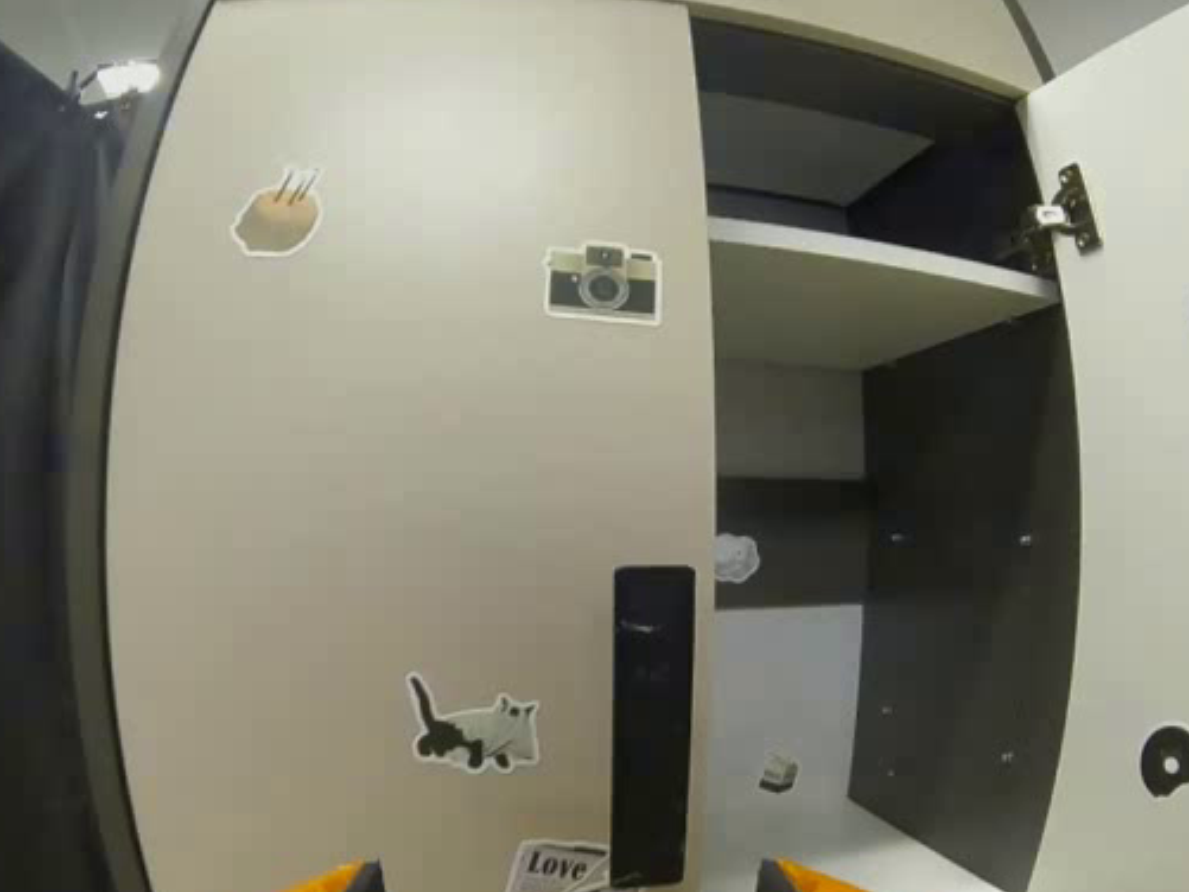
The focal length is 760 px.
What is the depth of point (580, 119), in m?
0.294
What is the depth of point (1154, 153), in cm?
26.3
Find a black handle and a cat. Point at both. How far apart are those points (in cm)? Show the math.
Black handle: at (653, 584), depth: about 26.5 cm
Cat: at (485, 738), depth: about 29.4 cm
Gap across the image: about 9.7 cm
Depth gap = 29.4 - 26.5 = 2.9 cm
Distance = sqrt(gap across the image^2 + depth gap^2) = sqrt(9.7^2 + 2.9^2) = 10.1 cm
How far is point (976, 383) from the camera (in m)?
0.474
